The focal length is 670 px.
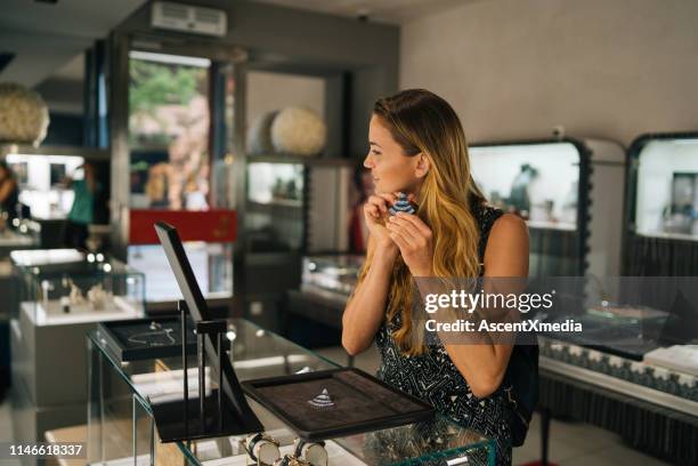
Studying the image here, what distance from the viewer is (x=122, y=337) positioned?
203 cm

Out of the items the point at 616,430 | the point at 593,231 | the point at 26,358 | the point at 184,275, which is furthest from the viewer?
the point at 593,231

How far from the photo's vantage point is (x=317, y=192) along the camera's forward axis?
600 centimetres

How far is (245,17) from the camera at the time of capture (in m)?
5.13

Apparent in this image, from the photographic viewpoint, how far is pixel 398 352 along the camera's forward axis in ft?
5.05

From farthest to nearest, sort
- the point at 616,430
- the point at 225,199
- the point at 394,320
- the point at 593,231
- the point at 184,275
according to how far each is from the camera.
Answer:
the point at 225,199, the point at 593,231, the point at 616,430, the point at 394,320, the point at 184,275

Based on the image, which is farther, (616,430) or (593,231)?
(593,231)

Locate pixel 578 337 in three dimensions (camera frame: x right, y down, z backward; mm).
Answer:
(1006, 457, -2916)

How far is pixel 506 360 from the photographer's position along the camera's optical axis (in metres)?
1.37

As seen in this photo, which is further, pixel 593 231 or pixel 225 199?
pixel 225 199

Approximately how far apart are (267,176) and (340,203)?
0.77 metres

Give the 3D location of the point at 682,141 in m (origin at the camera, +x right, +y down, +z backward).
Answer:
(1.81, -0.50, -3.61)

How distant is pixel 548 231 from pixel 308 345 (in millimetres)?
2556

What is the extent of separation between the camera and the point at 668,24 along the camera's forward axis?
152 inches

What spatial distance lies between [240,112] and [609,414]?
3.71m

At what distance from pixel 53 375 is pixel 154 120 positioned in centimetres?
255

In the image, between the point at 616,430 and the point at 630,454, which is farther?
the point at 630,454

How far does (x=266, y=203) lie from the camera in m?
5.64

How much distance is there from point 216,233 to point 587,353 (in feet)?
10.7

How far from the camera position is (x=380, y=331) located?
161 centimetres

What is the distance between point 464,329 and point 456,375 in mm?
157

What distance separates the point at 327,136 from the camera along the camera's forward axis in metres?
6.27

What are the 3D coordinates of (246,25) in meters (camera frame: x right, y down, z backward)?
(-0.79, -1.60, -5.14)
